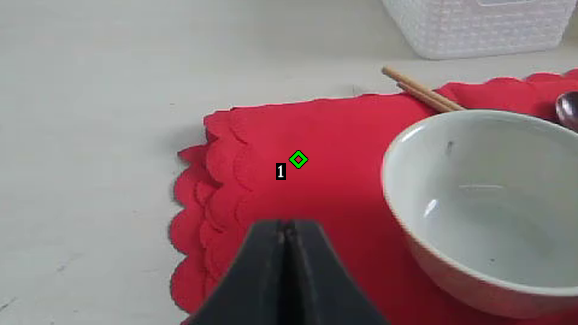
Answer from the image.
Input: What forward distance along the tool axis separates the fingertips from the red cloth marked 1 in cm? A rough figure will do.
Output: 25 cm
